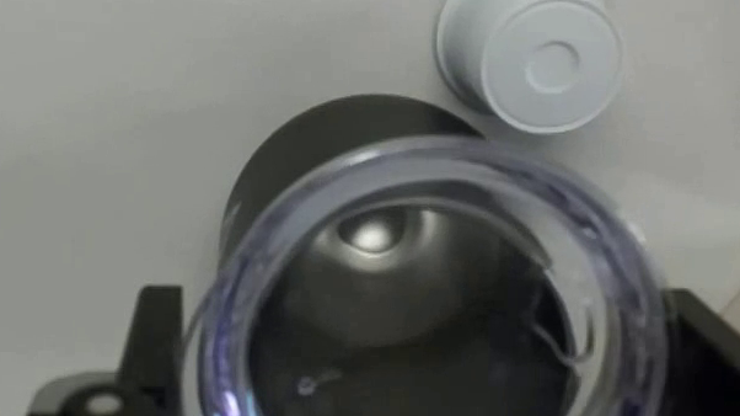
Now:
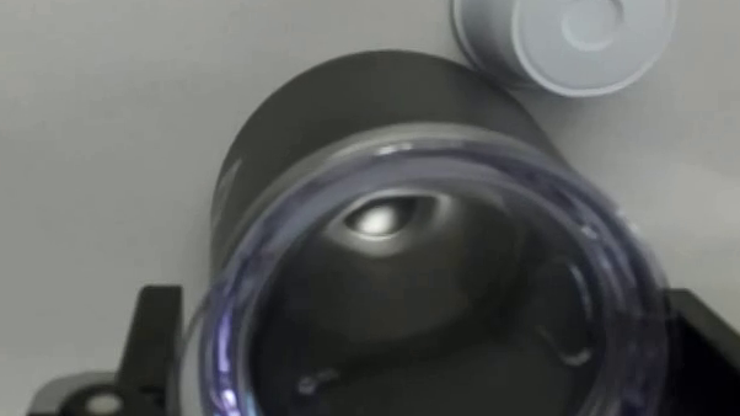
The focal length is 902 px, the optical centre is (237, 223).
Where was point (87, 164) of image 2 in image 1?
[110, 186]
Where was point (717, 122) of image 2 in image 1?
[677, 143]
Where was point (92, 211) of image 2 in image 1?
[115, 227]
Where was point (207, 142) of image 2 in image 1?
[216, 166]
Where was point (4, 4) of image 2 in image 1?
[33, 46]
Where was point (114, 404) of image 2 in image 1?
on the gripper
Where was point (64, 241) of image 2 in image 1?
[90, 255]
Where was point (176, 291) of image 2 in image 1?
on the gripper
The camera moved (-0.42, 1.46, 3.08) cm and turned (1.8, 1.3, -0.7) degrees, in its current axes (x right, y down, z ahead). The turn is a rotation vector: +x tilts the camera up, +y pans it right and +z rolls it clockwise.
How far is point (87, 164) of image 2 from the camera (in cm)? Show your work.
In image 1: (110, 186)
Lens distortion: small
Corrected for the turn = (110, 186) rotated by (-1.8, -1.3, 0.7) degrees = (89, 213)
Shift in y = 213 − 164 = 49 px
Pixels from centre = 213 − 223 = -10 px
Depth = (focal length × move down − pixels from centre × move ahead) / shift = (902 × 1.46 − (-10) × 3.08) / 49 = (1316.92 − (-30.8)) / 49 = 1347.72 / 49 = 27.5 cm
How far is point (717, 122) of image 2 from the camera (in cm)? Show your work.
In image 1: (677, 143)
Lens distortion: small
Corrected for the turn = (677, 143) rotated by (-1.8, -1.3, 0.7) degrees = (652, 177)
Shift in x = 652 − 717 = -65 px
Pixels from centre = 652 − 237 = 415 px
Depth = (focal length × move right − pixels from centre × move ahead) / shift = (902 × (-0.42) − 415 × 3.08) / (-65) = (-378.84 − 1278.2) / (-65) = -1657.04 / (-65) = 25.5 cm
